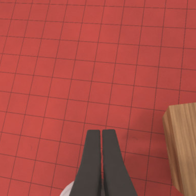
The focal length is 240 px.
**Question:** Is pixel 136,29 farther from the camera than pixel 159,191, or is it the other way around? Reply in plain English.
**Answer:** That would be pixel 136,29.

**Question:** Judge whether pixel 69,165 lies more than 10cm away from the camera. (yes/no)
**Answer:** Yes

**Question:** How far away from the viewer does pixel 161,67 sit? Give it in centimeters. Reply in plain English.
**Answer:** 16cm.

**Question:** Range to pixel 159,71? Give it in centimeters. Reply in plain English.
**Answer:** Its depth is about 16cm.

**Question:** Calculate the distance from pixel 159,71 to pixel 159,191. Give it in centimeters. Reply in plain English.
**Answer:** Close to 8cm.

